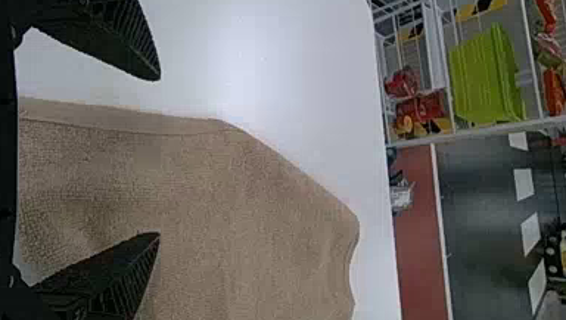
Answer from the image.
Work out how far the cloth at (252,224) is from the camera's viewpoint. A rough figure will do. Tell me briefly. The cloth at (252,224) sits about 0.29 m away.
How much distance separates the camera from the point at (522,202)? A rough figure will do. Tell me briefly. About 5.44 m from the camera.
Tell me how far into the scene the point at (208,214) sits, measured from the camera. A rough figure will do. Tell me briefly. Roughly 0.26 m from the viewpoint.
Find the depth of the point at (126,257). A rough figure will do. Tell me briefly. Looks like 0.16 m.
